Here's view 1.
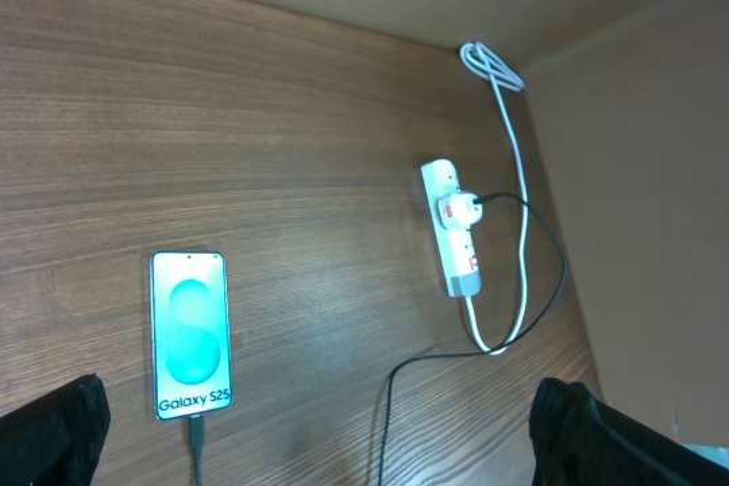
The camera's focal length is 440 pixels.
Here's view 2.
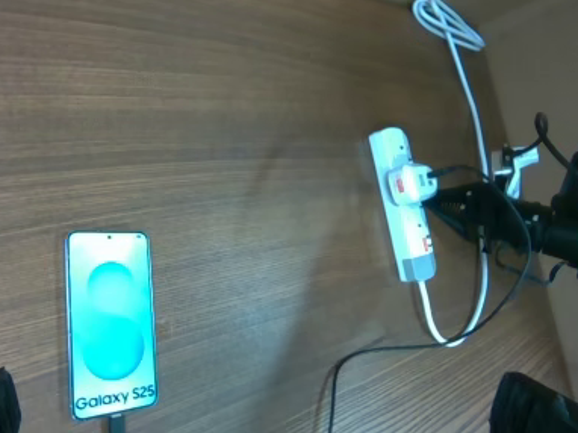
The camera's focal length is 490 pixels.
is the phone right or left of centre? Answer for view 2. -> left
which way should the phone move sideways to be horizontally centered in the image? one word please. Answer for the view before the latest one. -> right
